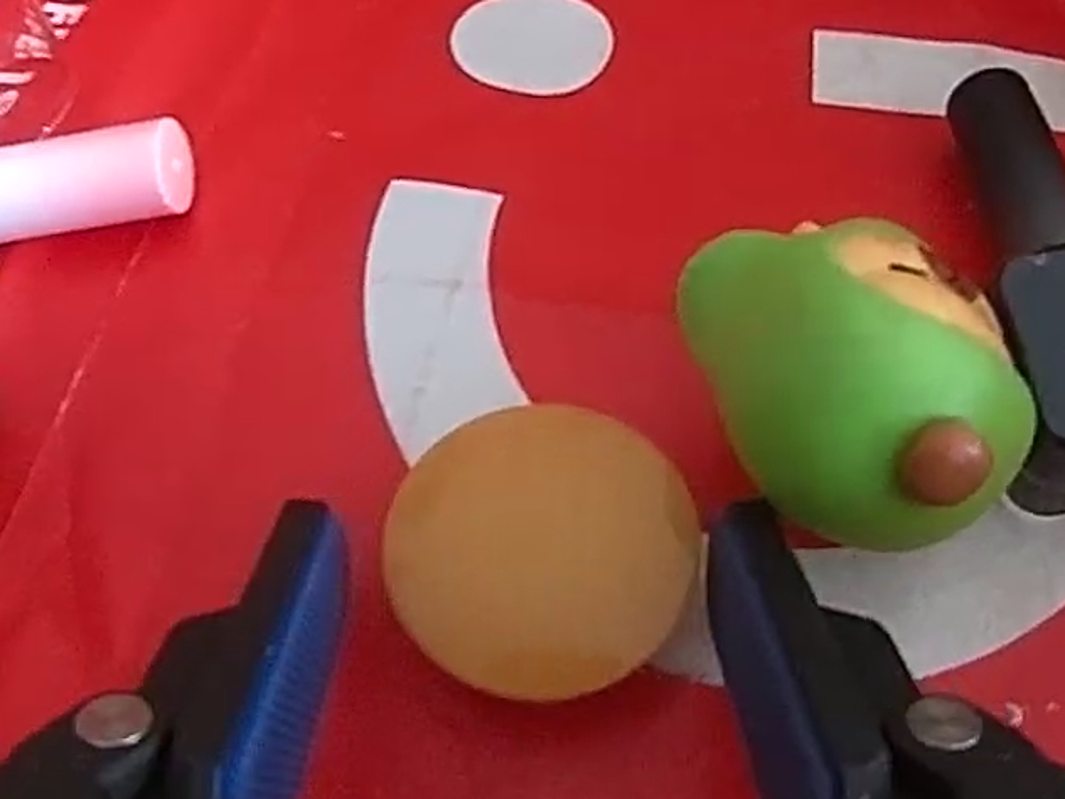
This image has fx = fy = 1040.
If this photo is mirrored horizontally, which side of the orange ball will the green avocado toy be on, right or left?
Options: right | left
left
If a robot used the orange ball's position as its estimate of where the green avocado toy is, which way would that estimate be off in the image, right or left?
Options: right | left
left
